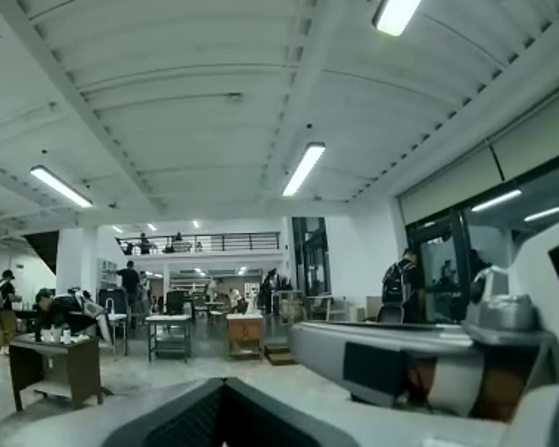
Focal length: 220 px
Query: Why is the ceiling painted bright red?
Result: It isn't red; it's pale, whitish.
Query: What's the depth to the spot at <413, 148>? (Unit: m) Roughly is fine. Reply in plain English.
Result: Looks like 2.9 m.
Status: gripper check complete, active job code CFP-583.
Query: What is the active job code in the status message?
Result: The active job code is CFP-583.
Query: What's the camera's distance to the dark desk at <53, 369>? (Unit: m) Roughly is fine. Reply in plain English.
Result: About 1.1 m.
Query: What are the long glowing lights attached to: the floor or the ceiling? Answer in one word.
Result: Ceiling
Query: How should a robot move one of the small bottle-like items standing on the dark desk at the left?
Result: Grip it gently and keep it upright.
